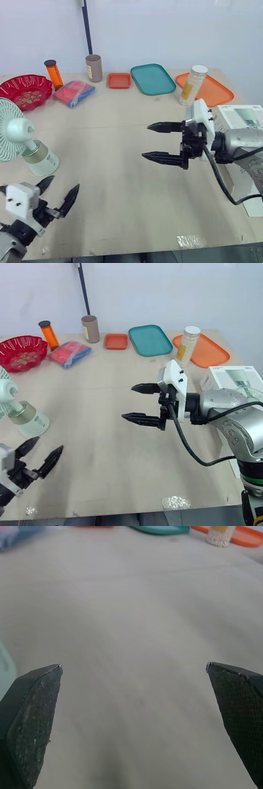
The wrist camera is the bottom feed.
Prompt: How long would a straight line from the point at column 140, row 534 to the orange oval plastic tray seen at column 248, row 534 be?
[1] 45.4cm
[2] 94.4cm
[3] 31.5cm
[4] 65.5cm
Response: [3]

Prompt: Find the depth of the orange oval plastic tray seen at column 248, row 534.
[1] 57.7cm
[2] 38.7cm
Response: [1]

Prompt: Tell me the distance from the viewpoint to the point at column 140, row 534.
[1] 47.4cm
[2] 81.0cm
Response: [1]

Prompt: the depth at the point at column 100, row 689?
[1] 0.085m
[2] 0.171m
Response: [2]

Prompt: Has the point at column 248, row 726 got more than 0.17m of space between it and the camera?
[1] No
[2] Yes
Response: [1]

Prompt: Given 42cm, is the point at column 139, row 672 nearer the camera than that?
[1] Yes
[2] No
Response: [1]

